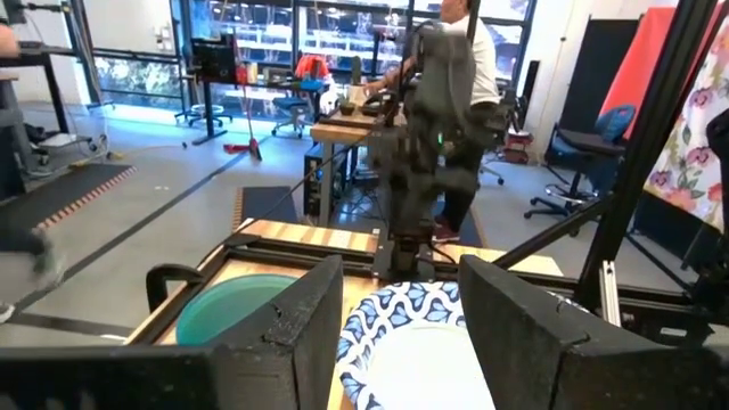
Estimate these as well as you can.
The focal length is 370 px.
| gap fingertips the teal bowl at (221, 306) (m) | 0.270 |
